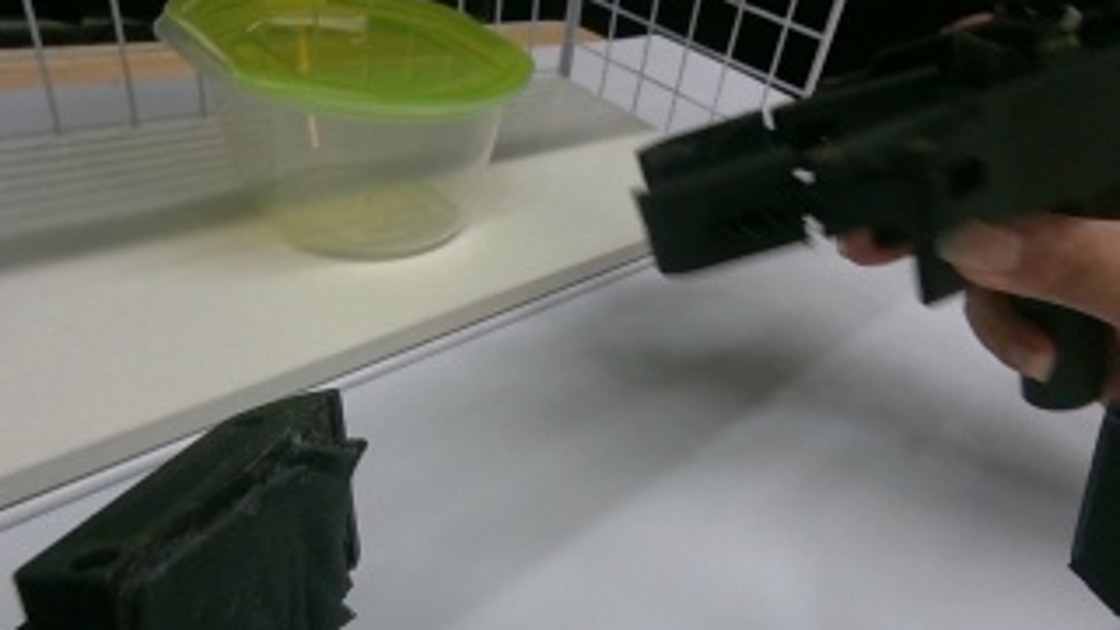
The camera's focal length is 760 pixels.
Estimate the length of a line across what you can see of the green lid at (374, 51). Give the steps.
Real span ≈ 11.3 cm
Edges: (158, 28), (530, 69)
Apparent span = √((530 − 158)² + (69 − 28)²) = 374 px
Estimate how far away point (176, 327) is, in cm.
21.3
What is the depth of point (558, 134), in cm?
37.6
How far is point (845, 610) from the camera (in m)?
0.210
